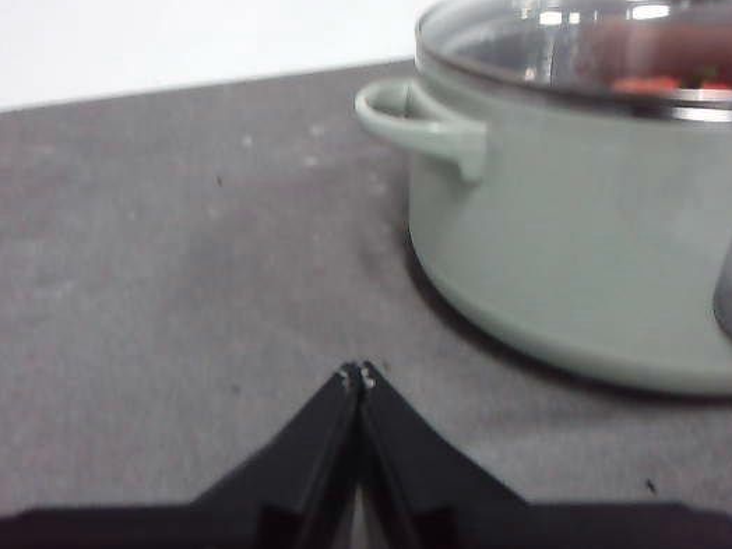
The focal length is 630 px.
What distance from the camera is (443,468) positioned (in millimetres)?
88

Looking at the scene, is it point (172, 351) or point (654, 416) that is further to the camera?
point (172, 351)

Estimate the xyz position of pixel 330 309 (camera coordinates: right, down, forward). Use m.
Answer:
(-0.020, 0.020, 0.355)

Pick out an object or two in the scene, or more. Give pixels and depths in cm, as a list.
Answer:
- pot (598, 240): 23.5 cm

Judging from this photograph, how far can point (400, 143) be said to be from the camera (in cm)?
25.3

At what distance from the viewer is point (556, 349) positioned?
0.890 feet

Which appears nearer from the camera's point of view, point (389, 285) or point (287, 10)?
point (389, 285)

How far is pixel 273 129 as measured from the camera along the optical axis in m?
0.60

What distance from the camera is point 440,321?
338mm

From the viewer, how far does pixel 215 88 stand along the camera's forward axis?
732 mm

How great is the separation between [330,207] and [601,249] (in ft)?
0.82

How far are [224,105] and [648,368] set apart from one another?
539mm

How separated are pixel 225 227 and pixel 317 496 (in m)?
0.38

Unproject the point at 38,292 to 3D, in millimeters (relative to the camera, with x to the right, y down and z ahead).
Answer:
(-200, 11, 388)

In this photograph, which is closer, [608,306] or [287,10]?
[608,306]

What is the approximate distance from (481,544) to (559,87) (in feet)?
0.65

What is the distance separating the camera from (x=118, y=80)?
73.1 cm

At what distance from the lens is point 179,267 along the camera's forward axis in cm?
40.3
